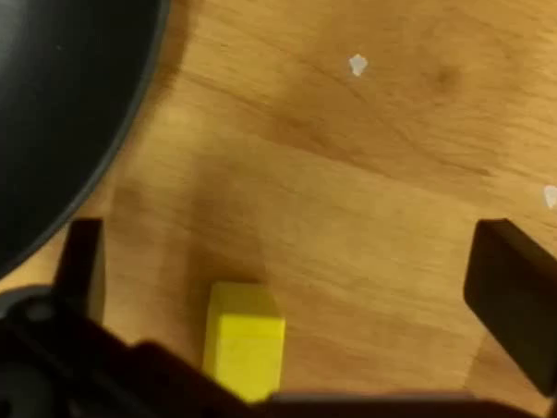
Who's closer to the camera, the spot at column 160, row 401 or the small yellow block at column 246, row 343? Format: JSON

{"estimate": "spot at column 160, row 401"}

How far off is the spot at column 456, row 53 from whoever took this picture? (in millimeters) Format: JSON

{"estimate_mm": 209}

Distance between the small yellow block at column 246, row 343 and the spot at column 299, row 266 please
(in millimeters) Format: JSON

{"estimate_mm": 41}

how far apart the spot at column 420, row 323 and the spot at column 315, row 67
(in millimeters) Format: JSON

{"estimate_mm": 87}

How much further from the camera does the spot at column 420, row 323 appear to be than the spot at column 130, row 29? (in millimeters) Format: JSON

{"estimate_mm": 81}

